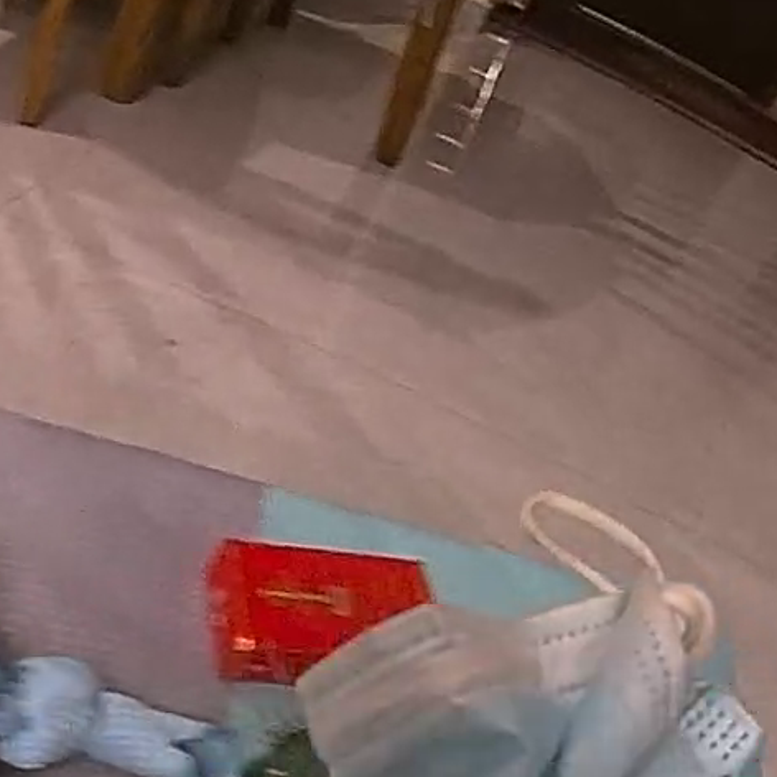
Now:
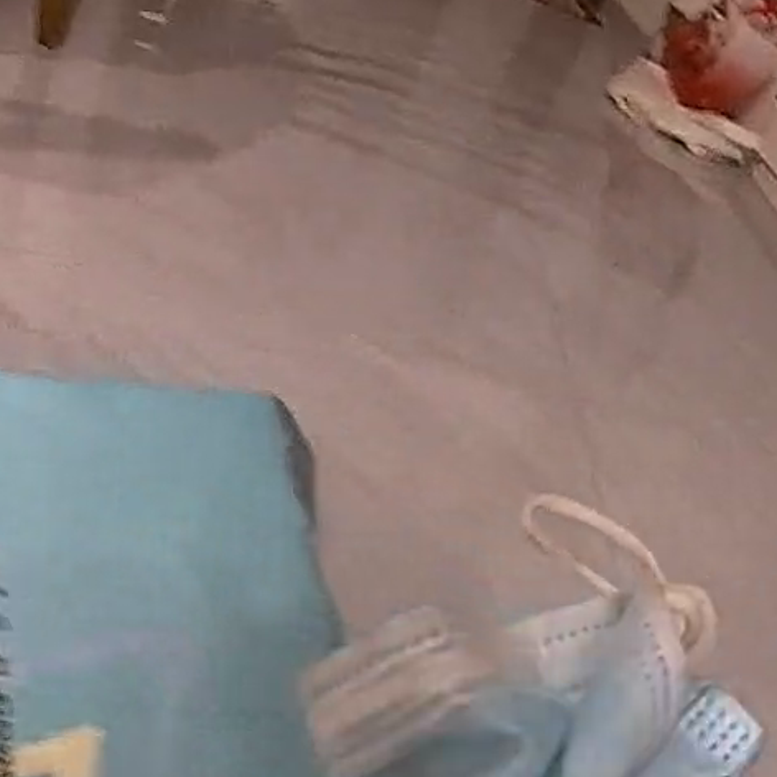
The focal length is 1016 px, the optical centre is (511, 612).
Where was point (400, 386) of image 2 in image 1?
[703, 579]
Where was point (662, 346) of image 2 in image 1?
out of view
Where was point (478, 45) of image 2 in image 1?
[759, 230]
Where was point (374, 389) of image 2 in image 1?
[681, 578]
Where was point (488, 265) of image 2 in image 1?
out of view
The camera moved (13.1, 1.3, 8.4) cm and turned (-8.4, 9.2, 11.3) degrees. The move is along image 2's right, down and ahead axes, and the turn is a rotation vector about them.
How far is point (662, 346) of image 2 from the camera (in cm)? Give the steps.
In image 1: out of view, so can't triangulate
Depth ≈ 144.7 cm
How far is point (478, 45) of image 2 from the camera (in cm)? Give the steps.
In image 1: (759, 230)
Lens distortion: too large to triangulate
Depth ≈ 222.6 cm
